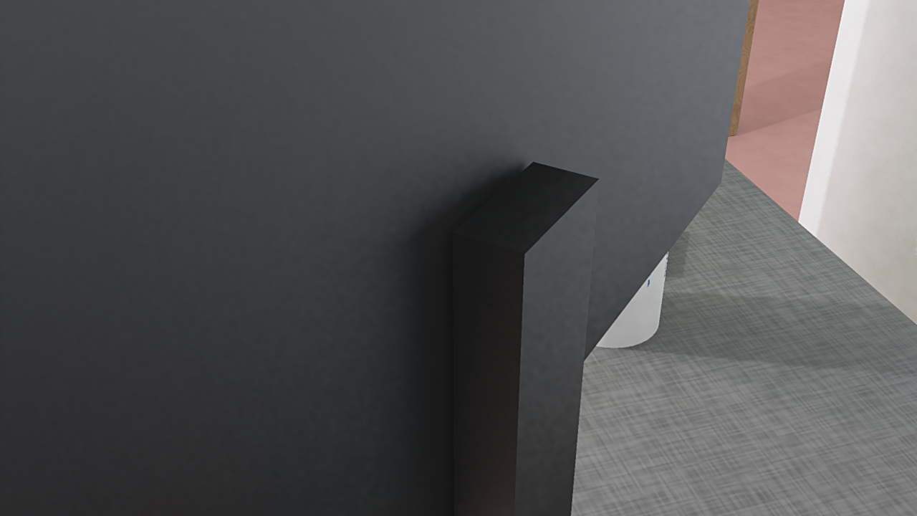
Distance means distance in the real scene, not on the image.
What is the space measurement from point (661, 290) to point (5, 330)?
0.584m

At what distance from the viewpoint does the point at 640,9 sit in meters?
0.405

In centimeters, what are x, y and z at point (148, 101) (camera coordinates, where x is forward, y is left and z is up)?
(18.6, 5.8, 2.9)

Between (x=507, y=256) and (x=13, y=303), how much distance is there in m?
0.159

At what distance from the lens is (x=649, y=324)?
28.14 inches

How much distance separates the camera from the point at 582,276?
35.1cm

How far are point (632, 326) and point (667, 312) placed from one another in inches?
2.20

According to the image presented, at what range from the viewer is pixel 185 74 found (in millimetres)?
192

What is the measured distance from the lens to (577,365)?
374 millimetres

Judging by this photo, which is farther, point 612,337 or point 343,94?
point 612,337

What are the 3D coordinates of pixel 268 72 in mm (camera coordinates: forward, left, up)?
(213, 41, 40)

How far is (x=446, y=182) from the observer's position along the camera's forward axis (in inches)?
11.78

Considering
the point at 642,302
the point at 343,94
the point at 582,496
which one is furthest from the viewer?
the point at 642,302

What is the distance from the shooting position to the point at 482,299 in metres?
0.315

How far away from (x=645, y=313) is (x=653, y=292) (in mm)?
16

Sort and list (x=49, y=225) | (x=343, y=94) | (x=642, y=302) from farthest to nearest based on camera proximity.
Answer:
(x=642, y=302)
(x=343, y=94)
(x=49, y=225)

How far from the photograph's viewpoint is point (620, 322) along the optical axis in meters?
0.702

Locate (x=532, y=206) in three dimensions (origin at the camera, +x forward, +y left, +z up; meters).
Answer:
(0.322, -0.024, 0.017)

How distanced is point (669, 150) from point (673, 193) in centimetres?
3.5

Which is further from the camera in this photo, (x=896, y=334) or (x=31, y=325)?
(x=896, y=334)

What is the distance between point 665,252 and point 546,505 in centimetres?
20.4

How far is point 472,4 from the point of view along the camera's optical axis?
283 millimetres

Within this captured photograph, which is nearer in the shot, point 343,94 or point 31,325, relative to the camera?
point 31,325
